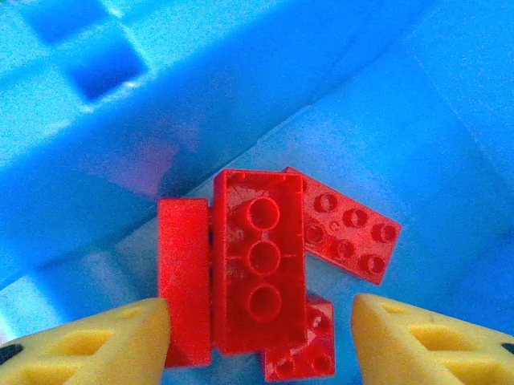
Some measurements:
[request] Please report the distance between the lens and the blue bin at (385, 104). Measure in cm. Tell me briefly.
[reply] About 18cm from the camera.
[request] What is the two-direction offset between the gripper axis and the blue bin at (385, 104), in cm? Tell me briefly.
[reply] Move 7cm right and 4cm up.
